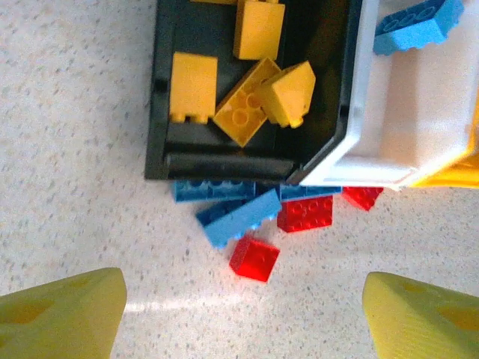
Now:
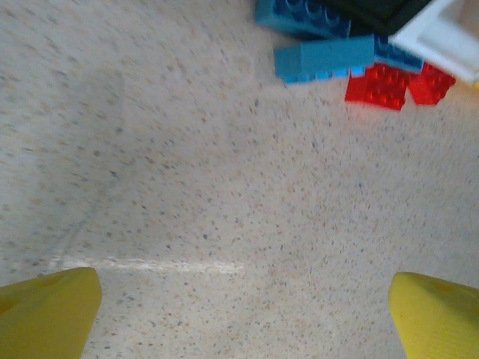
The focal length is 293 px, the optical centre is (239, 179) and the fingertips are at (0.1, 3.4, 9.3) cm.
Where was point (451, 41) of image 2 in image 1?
[359, 172]
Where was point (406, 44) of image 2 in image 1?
[316, 184]
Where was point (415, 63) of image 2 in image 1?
[332, 190]
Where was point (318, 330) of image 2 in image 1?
out of view
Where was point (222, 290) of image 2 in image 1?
out of view
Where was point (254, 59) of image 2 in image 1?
[178, 221]
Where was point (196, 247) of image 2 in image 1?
out of view
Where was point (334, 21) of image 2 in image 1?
[239, 185]
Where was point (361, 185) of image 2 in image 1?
[309, 288]
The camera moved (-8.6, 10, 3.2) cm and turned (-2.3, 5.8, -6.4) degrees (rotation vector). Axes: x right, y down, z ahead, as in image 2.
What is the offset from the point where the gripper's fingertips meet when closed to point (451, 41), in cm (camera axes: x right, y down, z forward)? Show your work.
In image 1: (359, 172)
Lens distortion: small
Corrected for the turn = (359, 172) rotated by (2.3, -5.8, 6.4) degrees = (326, 172)
Parallax in y = 172 - 41 = 131 px
Pixels from centre = 172 - 179 = -7 px
Depth = (focal length · move down - pixels from centre · move ahead) / parallax = (293 · 10 - (-7) · 3.2) / 131 = (2930 - (-22.4)) / 131 = 2952.4 / 131 = 22.5 cm
Right of the camera ≈ 16.6 cm
Down from the camera ≈ -10.7 cm
Offset = (right, down, depth) - fingertips = (16.6, -10.7, 22.5) - (0.1, 3.4, 9.3) = (16.5, -14.1, 13.2) cm
Would the fingertips close on that exact spot? no
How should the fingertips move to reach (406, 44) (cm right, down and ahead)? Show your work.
In image 1: (316, 184)
Lens distortion: small
Corrected for the turn = (316, 184) rotated by (2.3, -5.8, 6.4) degrees = (285, 179)
Parallax in y = 179 - 44 = 135 px
Pixels from centre = 179 - 179 = 0 px
Depth = (focal length · move down - pixels from centre · move ahead) / parallax = (293 · 10 - 0 · 3.2) / 135 = (2930 - 0) / 135 = 2930 / 135 = 21.7 cm
Right of the camera ≈ 12.6 cm
Down from the camera ≈ -10.1 cm
Offset = (right, down, depth) - fingertips = (12.6, -10.1, 21.7) - (0.1, 3.4, 9.3) = (12.5, -13.5, 12.4) cm
Would the fingertips close on that exact spot? no
